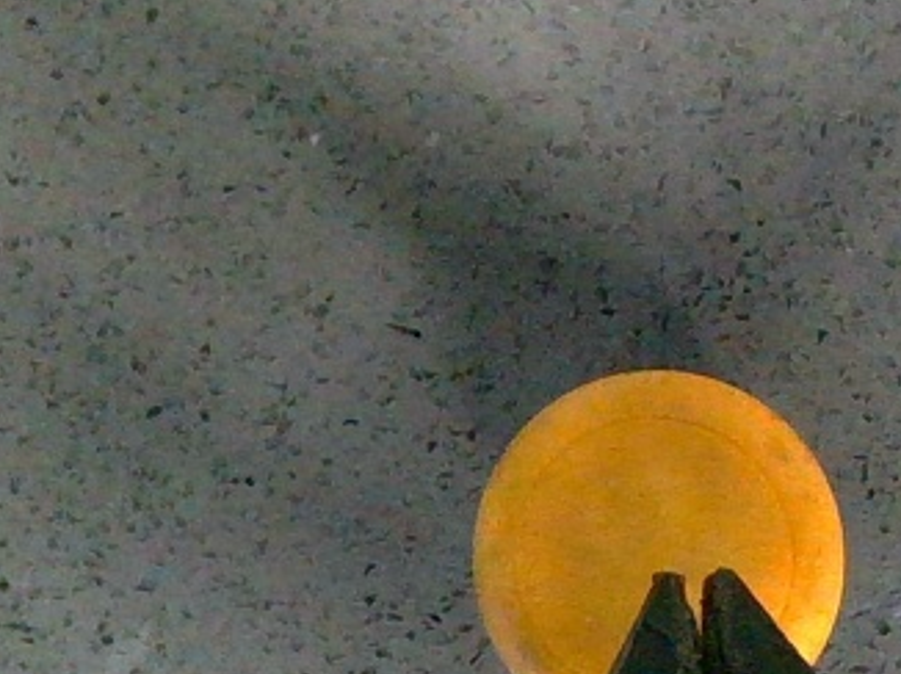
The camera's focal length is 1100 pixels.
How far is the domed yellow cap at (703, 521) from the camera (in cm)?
10.7
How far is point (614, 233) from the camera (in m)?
0.181
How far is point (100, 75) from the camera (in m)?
0.195
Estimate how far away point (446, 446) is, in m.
0.179
